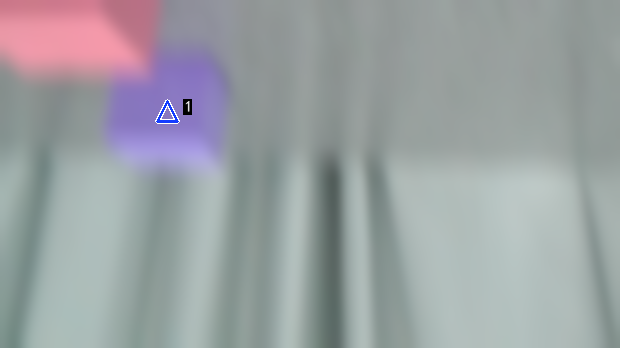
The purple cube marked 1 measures 8.1 cm across.
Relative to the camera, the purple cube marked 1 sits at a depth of 38.8 cm.
